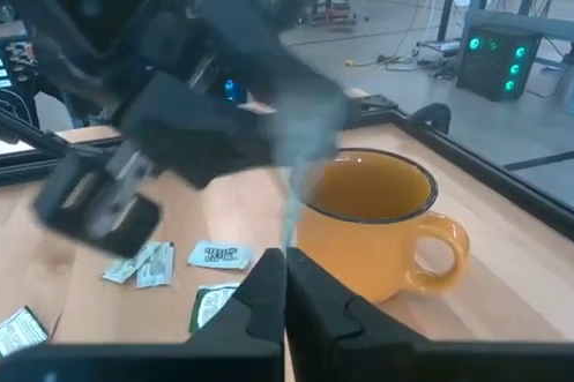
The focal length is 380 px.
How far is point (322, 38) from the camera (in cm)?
467.0
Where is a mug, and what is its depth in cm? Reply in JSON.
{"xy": [370, 191], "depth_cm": 33.4}
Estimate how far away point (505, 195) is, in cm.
42.4
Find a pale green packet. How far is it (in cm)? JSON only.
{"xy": [213, 294], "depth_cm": 33.1}
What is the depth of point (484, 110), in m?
3.022
